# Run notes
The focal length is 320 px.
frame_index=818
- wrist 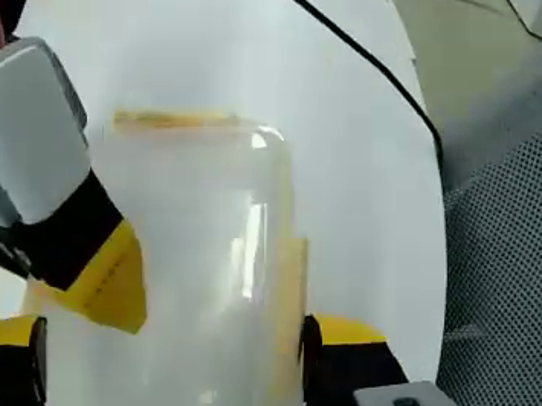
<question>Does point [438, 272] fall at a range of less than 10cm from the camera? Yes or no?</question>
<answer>No.</answer>
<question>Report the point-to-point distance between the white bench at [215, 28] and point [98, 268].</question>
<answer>26.9cm.</answer>
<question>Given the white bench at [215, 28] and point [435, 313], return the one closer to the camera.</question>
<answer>Point [435, 313].</answer>
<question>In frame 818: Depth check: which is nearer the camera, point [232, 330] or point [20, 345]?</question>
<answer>Point [20, 345].</answer>
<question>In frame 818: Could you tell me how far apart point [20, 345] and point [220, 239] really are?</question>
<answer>14.3cm.</answer>
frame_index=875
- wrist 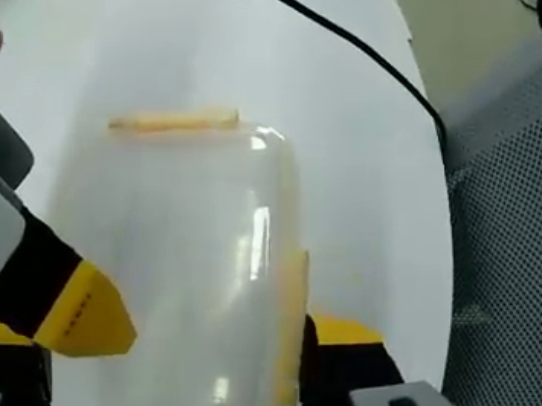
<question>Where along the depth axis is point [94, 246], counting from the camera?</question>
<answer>19.7cm.</answer>
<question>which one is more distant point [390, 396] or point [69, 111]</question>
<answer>Point [69, 111].</answer>
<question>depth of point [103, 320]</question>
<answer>7.3cm.</answer>
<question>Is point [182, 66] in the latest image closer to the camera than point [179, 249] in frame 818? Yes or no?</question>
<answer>No.</answer>
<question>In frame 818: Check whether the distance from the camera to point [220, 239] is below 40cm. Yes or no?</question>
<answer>Yes.</answer>
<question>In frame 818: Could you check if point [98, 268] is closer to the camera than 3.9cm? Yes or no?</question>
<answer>No.</answer>
